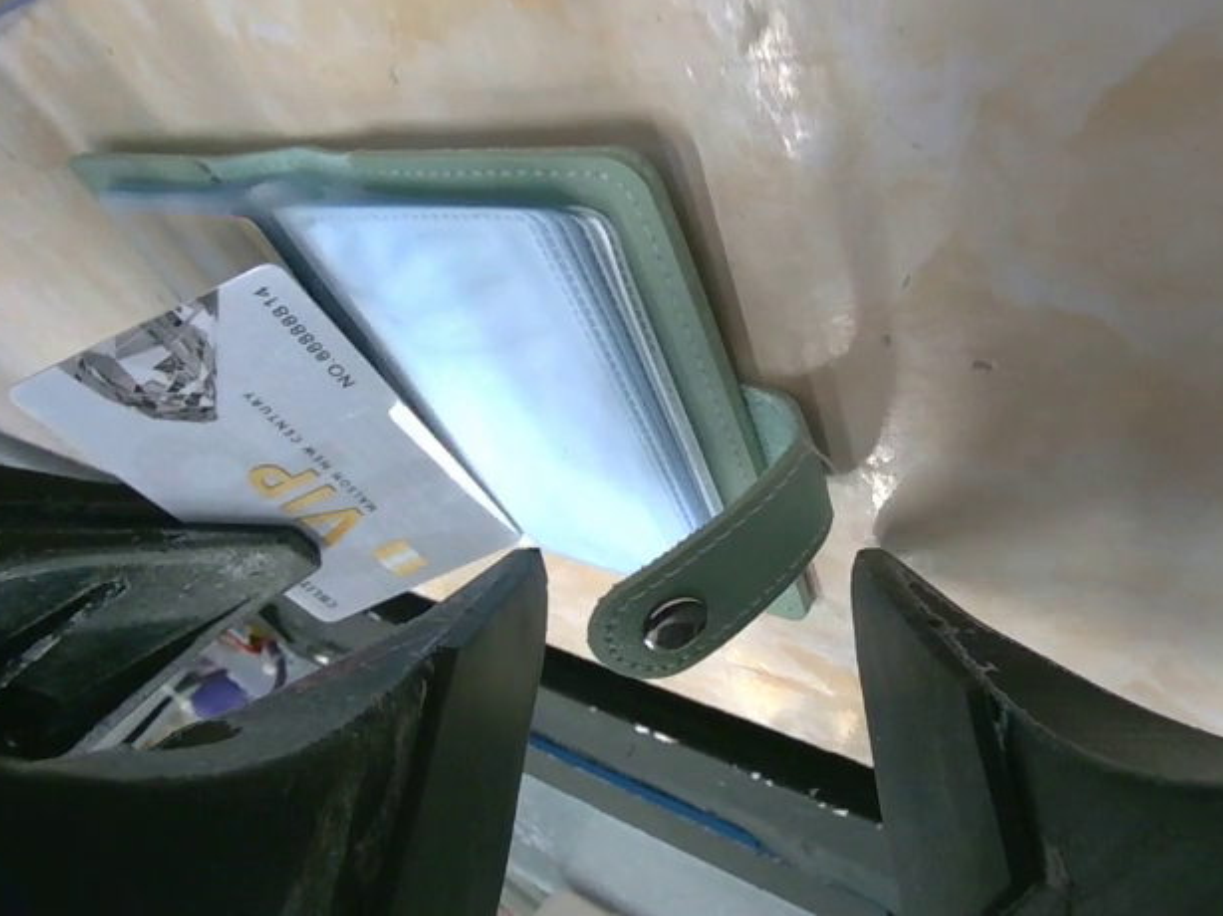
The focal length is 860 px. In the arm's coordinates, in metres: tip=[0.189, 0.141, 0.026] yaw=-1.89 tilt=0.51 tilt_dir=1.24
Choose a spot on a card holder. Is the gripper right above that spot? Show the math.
Card holder: pixel (724, 578)
Spot straight below the gripper: (719, 532)
Offset right in the picture ≈ 0.012 m
Offset up in the picture ≈ 0.021 m (measured in the arm's xy plane; from this camera angle, the point appears below the landing spot)
Picture right, in the arm's axes = (cos(yaw), sin(yaw)) = (cos(-1.89), sin(-1.89)) = (-0.314, -0.949)
Picture up, in the arm's axes = (-sin(yaw), cos(yaw)) = (0.949, -0.314)
Move = offset right × picture right + offset up × picture up = 0.012 × (-0.314, -0.949) + 0.021 × (0.949, -0.314) = (0.016, -0.018) m
Goal = tip + move = (0.189, 0.141) + (0.016, -0.018) = (0.205, 0.123) m
Length of the move = √(0.016² + (-0.018)²) = 0.024 m
Lined up (within 0.02 m)? 0.024 ≥ 0.02, so no
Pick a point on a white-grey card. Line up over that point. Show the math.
White-grey card: pixel (226, 407)
Spot straight below the gripper: (719, 532)
Offset right in the picture ≈ -0.090 m
Offset up in the picture ≈ 0.009 m
Picture right, in the arm's axes = (cos(yaw), sin(yaw)) = (cos(-1.89), sin(-1.89)) = (-0.314, -0.949)
Picture up, in the arm's axes = (-sin(yaw), cos(yaw)) = (0.949, -0.314)
Move = offset right × picture right + offset up × picture up = -0.090 × (-0.314, -0.949) + 0.009 × (0.949, -0.314) = (0.037, 0.083) m
Goal = tip + move = (0.189, 0.141) + (0.037, 0.083) = (0.226, 0.224) m
Length of the move = √(0.037² + 0.083²) = 0.091 m
Lined up before moving (within 0.02 m)? 0.091 ≥ 0.02, so no
